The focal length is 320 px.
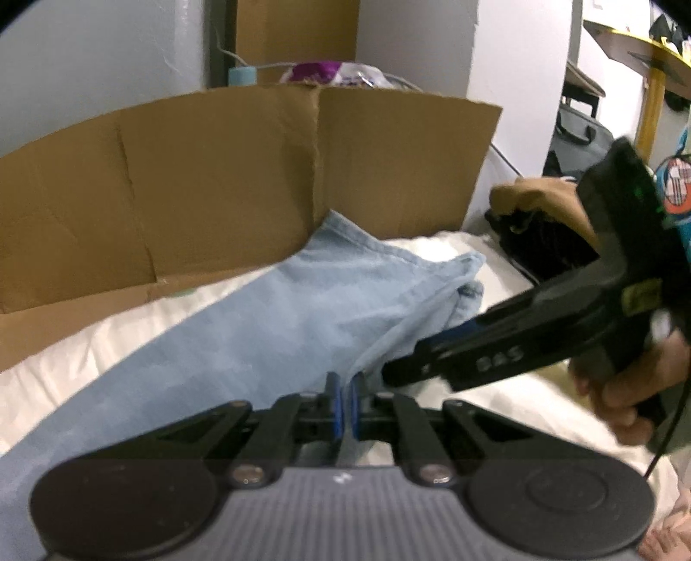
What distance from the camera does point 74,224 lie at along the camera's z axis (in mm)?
276

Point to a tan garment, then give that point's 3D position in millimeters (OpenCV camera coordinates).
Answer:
[536, 190], at (208, -124, 271)

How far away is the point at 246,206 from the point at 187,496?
325mm

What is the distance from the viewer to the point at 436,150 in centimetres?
30.3

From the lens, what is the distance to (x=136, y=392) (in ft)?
0.665

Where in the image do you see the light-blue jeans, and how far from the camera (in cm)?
(277, 319), 26.4 cm

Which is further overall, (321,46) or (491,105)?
(321,46)

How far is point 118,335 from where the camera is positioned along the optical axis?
0.835ft

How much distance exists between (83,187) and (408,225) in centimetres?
38.9

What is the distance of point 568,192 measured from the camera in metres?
0.271

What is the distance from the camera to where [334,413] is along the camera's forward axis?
9.8 centimetres

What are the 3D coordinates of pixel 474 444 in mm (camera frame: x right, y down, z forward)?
(34, 33, 68)

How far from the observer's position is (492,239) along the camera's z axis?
0.393 m

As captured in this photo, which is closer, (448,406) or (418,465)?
(418,465)

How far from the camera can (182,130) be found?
0.837 ft

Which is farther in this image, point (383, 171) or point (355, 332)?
point (383, 171)

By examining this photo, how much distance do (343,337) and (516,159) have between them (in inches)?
14.13

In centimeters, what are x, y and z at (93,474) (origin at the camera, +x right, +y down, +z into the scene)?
(-5.3, 3.6, 4.8)

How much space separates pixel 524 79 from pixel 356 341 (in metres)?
0.393

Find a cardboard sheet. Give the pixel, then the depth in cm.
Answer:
(216, 181), 30.3 cm
